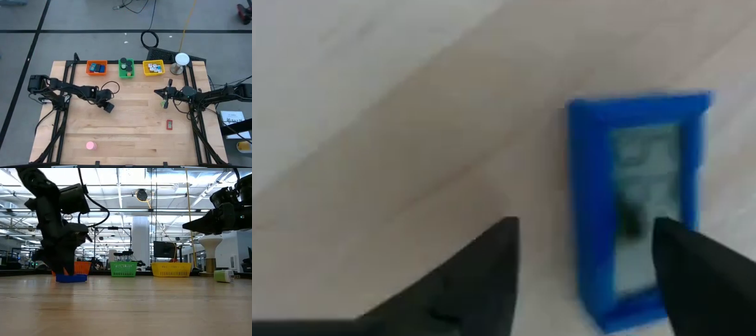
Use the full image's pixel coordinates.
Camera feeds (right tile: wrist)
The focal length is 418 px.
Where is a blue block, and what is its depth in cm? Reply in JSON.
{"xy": [640, 180], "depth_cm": 10.9}
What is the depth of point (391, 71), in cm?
9.7
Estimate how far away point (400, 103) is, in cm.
9.9
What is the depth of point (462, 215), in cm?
10.8
